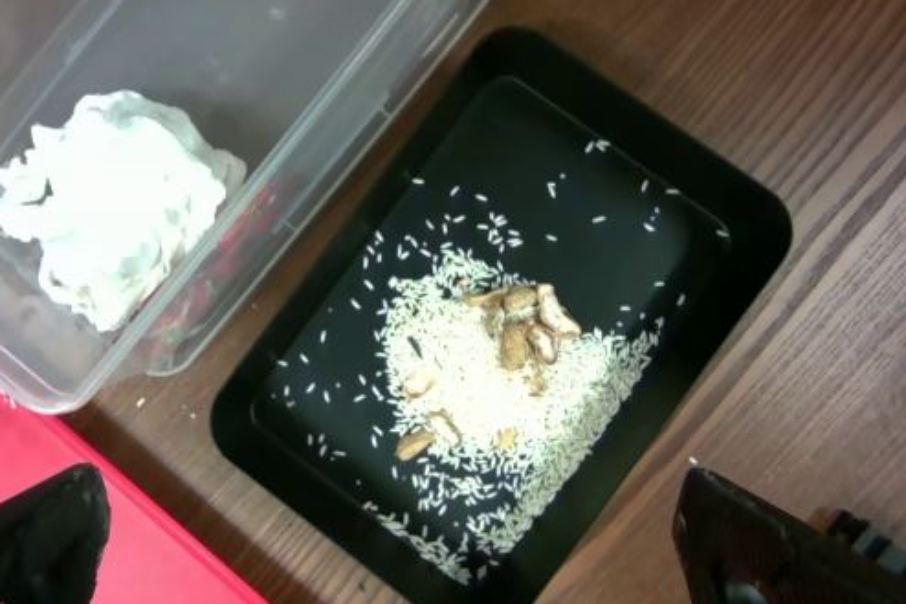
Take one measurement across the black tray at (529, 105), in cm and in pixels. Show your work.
Actual size ≈ 27.2 cm
Edges: (340, 545), (660, 117)
Size in the image = sqrt((660 - 340)^2 + (545 - 117)^2) = 534 px
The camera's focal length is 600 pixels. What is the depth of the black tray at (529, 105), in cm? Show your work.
Depth = focal length * actual size / size in the image = 600 * 27.2 / 534 = 30.6 cm
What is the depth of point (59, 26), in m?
0.352
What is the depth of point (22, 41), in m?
0.343
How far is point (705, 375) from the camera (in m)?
0.326
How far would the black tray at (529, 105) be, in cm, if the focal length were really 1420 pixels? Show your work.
Depth = focal length * actual size / size in the image = 1420 * 27.2 / 534 = 72.3 cm
